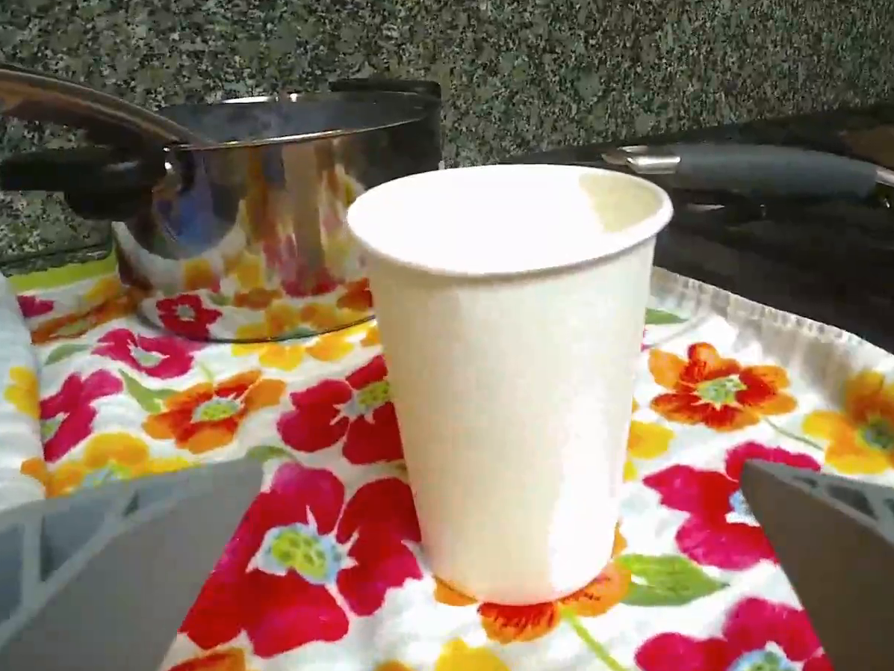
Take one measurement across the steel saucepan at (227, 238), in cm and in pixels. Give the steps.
True size: about 11.9 cm
Endpoints: (214, 103), (237, 339)
Size in the image = sqrt((237 - 214)^2 + (339 - 103)^2) = 237 px
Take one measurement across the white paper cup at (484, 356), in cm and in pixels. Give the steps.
True size: about 12.3 cm
Endpoints: (445, 580), (518, 165)
Size in the image = sqrt((518 - 445)^2 + (580 - 165)^2) = 421 px
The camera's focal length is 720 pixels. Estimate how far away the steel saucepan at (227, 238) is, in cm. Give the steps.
Distance from the camera = focal length * true size / size in the image = 720 * 11.9 / 237 = 36.2 cm
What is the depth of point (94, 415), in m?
0.284
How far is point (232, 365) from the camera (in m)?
0.337
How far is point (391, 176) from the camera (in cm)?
36.5
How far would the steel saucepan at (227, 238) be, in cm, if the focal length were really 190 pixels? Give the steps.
Distance from the camera = focal length * true size / size in the image = 190 * 11.9 / 237 = 9.5 cm
